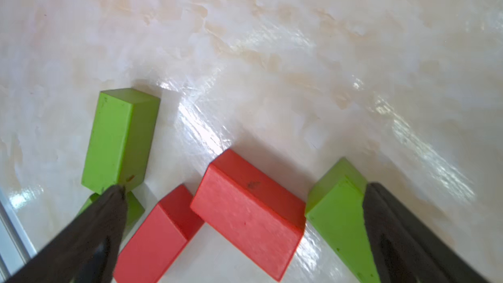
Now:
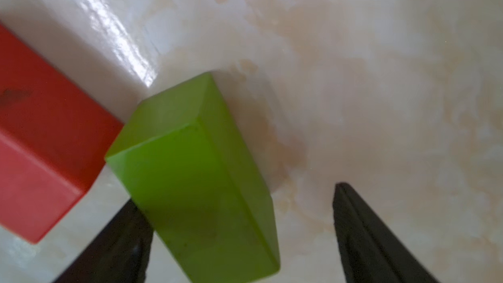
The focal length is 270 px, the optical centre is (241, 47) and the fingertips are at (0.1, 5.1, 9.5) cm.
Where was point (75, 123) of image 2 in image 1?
[282, 200]
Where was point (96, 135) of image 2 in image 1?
[294, 206]
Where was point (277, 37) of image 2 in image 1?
[386, 120]
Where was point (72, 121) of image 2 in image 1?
[281, 199]
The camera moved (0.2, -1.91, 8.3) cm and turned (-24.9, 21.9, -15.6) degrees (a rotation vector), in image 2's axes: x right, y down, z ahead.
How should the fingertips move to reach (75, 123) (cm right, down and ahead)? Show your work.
Match in image 1: (282, 200)
Lens distortion: small
Without the rotation = (282, 200) rotated by (24.9, -21.9, 15.6) degrees = (154, 63)
Disparity in x = 154 - 75 = 79 px
Pixels from centre = 154 - 241 = -87 px
Depth = (focal length * move right - pixels from centre * move ahead) / disparity = (270 * 0.2 - (-87) * 8.3) / 79 = (54 - (-722.1)) / 79 = 776.1 / 79 = 9.8 cm
Right of the camera: about -6.0 cm
Down from the camera: about 2.6 cm
From the fingertips = (right, down, depth) - fingertips = (-6.0, 2.6, 9.8) - (0.1, 5.1, 9.5) = (-6.1, -2.5, 0.3) cm
Between the fingers? no
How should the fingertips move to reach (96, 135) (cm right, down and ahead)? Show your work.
Match in image 1: (294, 206)
Lens distortion: small, but non-square pixels can throw off triangulation
Depth: about 9.3 cm
Right of the camera: about -5.0 cm
Down from the camera: about 2.8 cm
From the fingertips = (right, down, depth) - fingertips = (-5.0, 2.8, 9.3) - (0.1, 5.1, 9.5) = (-5.1, -2.3, -0.2) cm
Between the fingers? no
